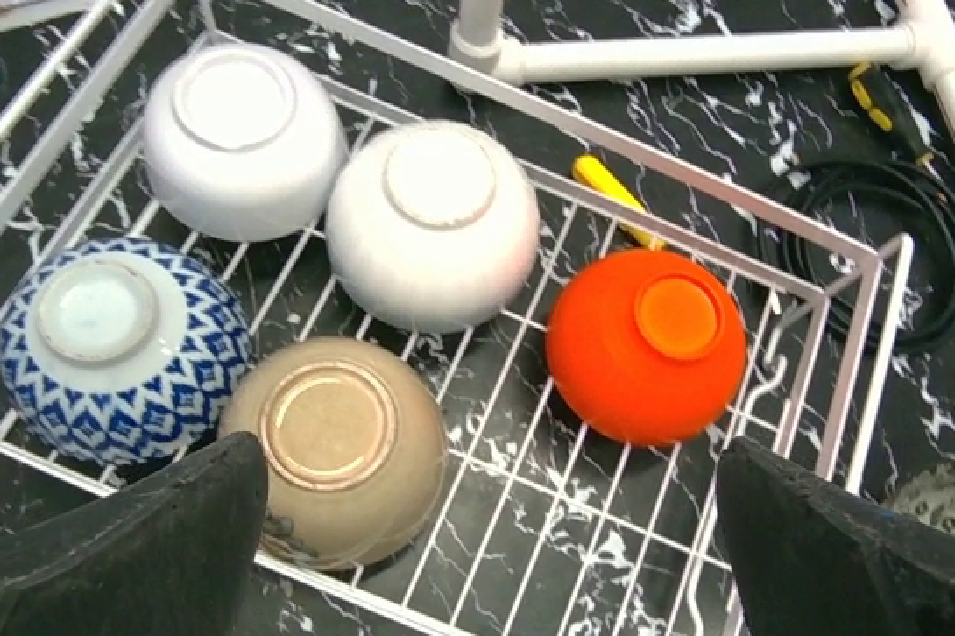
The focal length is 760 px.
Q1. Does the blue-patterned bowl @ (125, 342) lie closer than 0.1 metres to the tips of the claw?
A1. No

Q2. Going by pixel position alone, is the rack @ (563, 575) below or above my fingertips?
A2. Below

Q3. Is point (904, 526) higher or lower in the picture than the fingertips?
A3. Lower

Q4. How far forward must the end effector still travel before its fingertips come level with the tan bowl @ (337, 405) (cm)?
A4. 11.4 centimetres

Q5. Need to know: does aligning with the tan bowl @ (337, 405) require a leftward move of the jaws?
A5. Yes

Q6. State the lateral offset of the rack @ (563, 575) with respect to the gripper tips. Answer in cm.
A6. Right 3.7 centimetres

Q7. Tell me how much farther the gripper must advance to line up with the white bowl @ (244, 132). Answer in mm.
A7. 247 millimetres

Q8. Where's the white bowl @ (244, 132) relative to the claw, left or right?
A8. Left

